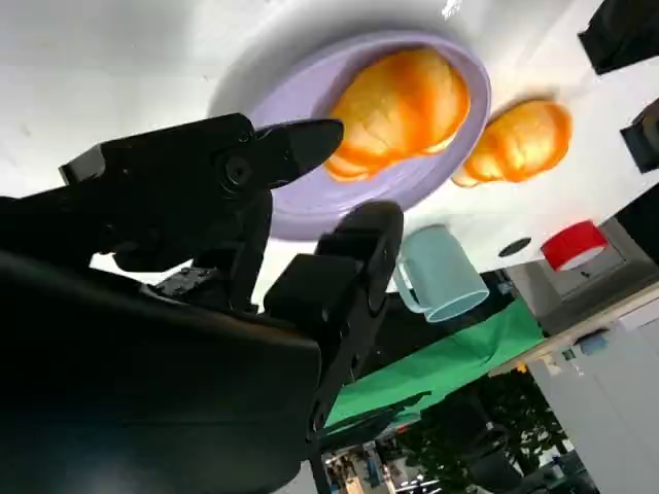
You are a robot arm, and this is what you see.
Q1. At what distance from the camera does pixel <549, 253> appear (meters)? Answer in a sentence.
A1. From the viewpoint of this photo, pixel <549, 253> is 0.70 m away.

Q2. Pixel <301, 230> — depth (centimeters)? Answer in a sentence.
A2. Along the camera's viewing axis, pixel <301, 230> is 35 cm out.

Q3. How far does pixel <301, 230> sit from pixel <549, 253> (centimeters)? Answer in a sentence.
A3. Pixel <301, 230> lies at a distance from pixel <549, 253> of about 54 cm.

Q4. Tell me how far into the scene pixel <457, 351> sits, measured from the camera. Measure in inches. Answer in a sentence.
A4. Pixel <457, 351> has a depth from the camera of 40 in.

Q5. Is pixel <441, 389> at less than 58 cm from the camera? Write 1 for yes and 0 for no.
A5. 0

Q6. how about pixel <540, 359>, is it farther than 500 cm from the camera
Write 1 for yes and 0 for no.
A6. 0

